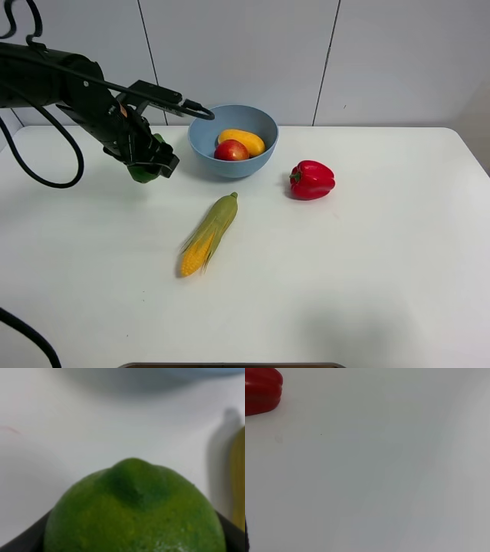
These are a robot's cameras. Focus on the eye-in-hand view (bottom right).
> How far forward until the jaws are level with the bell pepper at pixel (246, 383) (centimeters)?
34.8 centimeters
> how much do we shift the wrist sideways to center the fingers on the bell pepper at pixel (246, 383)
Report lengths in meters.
left: 0.182 meters
